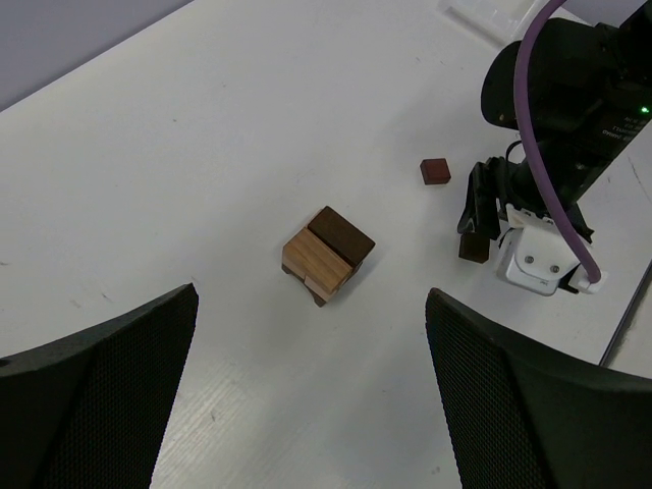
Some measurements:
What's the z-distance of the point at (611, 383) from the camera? Roughly 2.5 in.
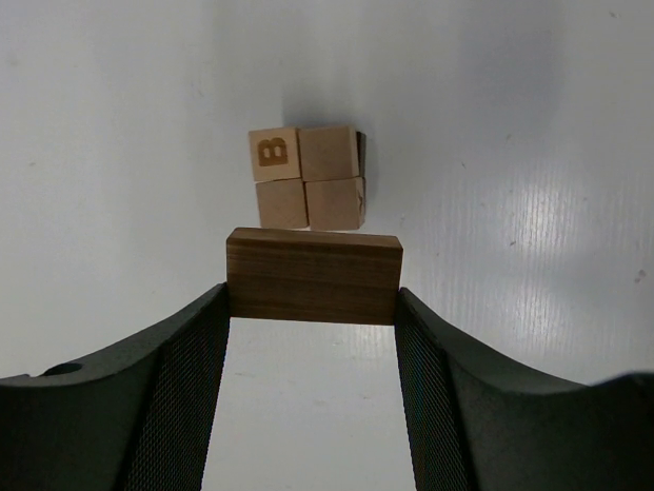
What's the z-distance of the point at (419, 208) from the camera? Roughly 11.4 in.
